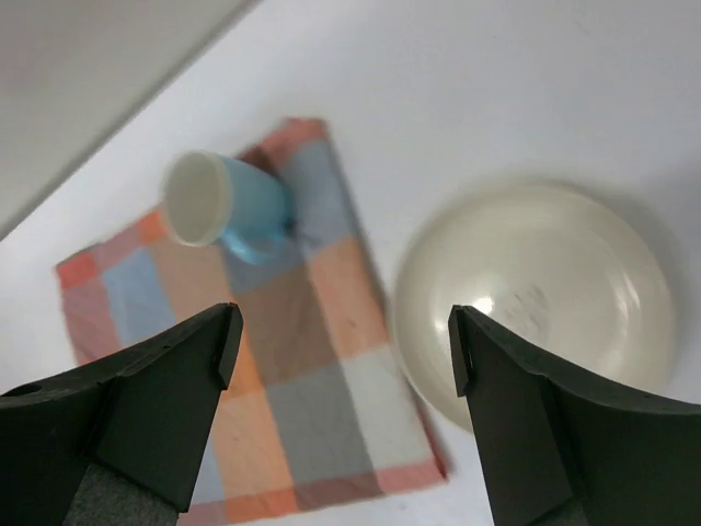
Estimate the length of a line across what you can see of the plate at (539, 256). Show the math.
Real span ≈ 20.2 cm
Opposite edges: (391, 326), (662, 273)
Span in the image = √((662 − 391)² + (326 − 273)²) = 276 px
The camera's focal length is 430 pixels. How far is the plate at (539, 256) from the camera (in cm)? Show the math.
Distance from the camera = focal length × real span ÷ span in the image = 430 × 20.2 ÷ 276 = 31.5 cm
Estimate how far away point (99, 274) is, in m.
0.558
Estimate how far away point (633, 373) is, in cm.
29.4
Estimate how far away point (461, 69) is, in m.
0.353
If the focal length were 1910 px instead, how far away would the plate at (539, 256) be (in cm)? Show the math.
Distance from the camera = focal length × real span ÷ span in the image = 1910 × 20.2 ÷ 276 = 139.8 cm
